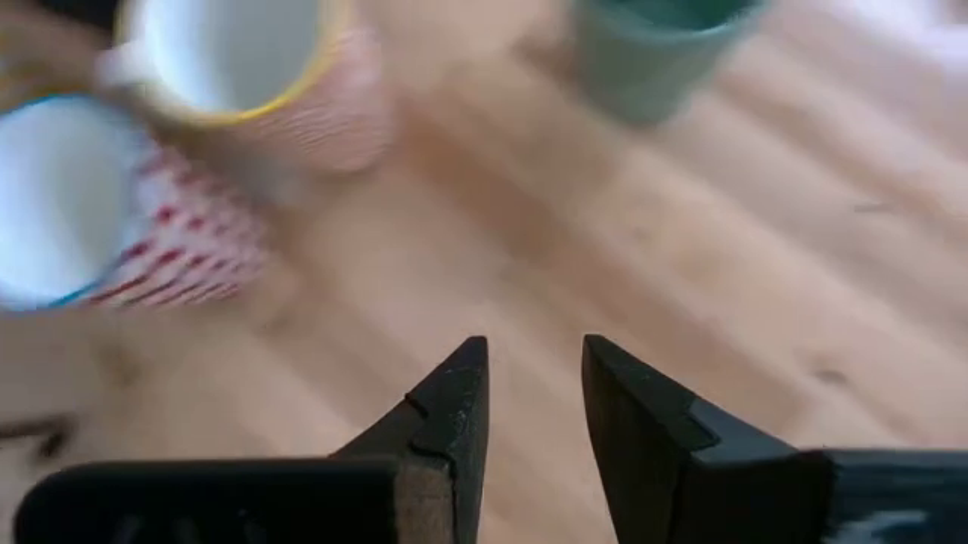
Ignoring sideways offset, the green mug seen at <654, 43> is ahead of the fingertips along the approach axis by 102 mm.
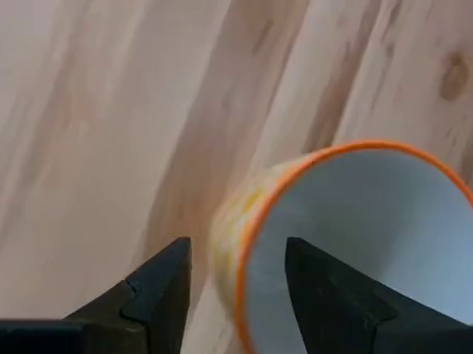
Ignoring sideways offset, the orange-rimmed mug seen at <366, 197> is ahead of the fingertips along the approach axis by 32 mm.
